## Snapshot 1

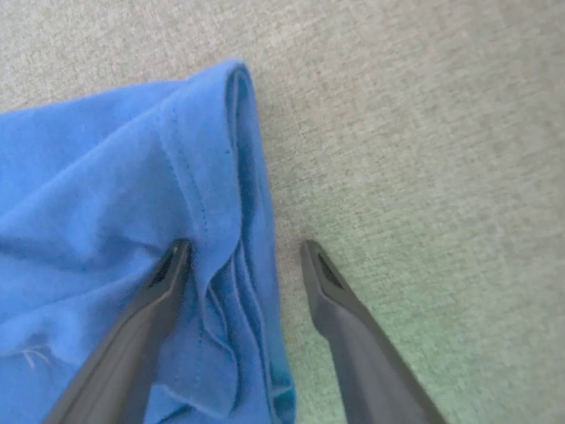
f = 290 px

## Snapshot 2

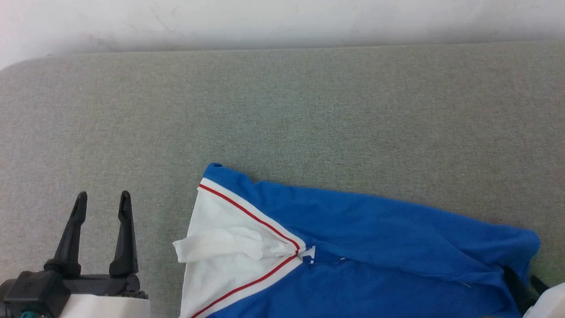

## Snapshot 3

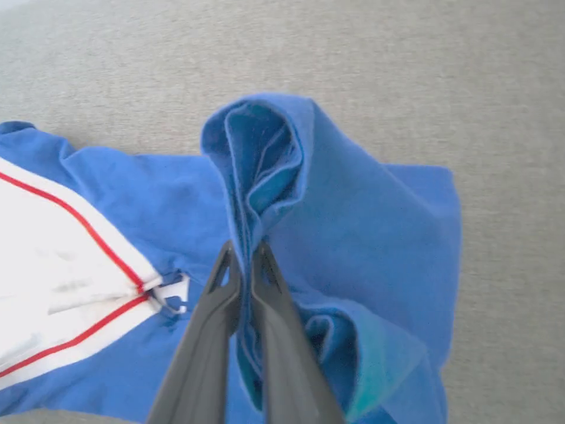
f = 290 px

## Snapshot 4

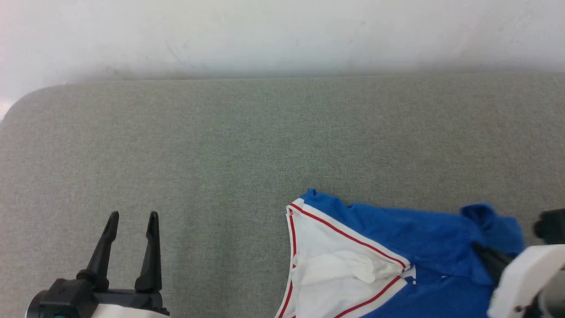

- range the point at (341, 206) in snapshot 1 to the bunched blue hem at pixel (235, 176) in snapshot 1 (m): 0.035
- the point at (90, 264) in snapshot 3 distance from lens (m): 0.175
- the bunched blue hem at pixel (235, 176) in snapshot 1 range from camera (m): 0.083
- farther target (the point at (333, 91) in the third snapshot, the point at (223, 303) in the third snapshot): point at (333, 91) in the third snapshot
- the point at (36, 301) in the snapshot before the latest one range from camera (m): 0.173
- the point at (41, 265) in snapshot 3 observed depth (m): 0.177
